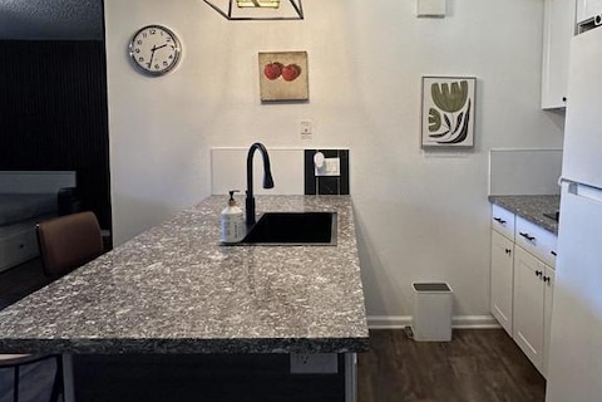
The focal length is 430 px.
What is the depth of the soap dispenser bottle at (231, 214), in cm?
167.4
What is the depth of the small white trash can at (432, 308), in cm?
281.6
